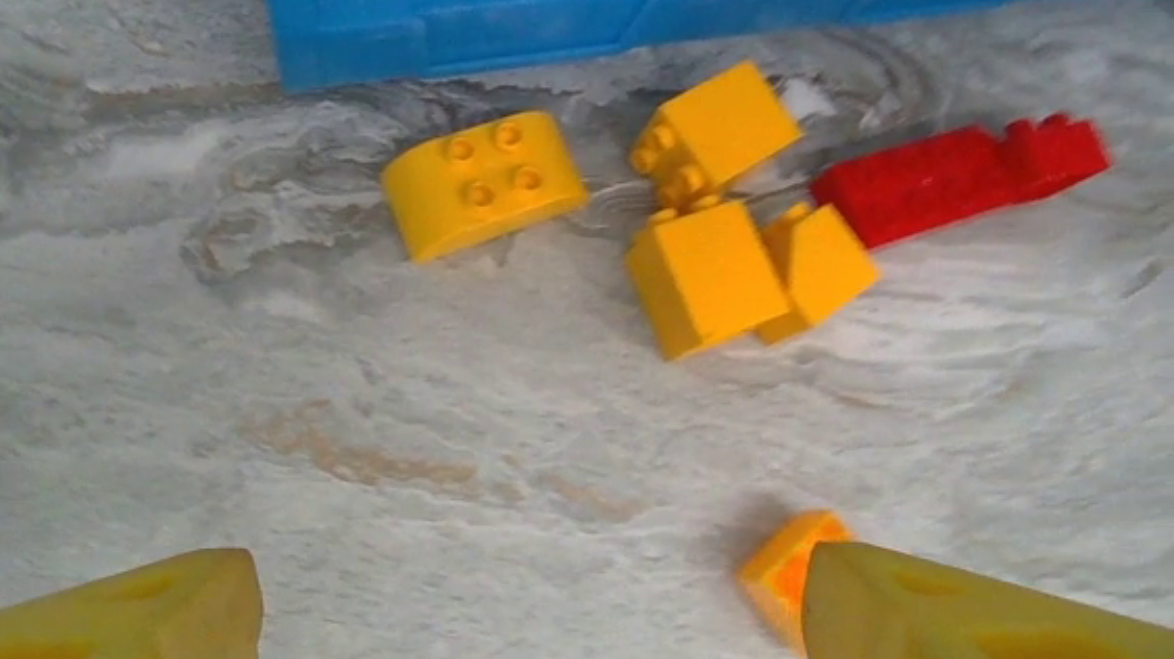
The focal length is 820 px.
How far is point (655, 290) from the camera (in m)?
0.260
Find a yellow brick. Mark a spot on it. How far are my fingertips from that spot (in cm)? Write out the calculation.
Where the fingertips would meet: at (528, 590), depth ≈ 9.3 cm
Yellow brick: at (699, 265), depth ≈ 24.6 cm
Ahead = object depth − fingertip depth = 24.6 − 9.3 = 15.3 cm
Right of the fingertips ≈ 5.4 cm
Down from the fingertips ≈ -4.0 cm
Total distance = √(ahead² + right² + down²) = √(15.3² + 5.4² + (-4.0)²) = 16.7 cm
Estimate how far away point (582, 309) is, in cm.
27.0
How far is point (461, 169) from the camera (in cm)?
25.5
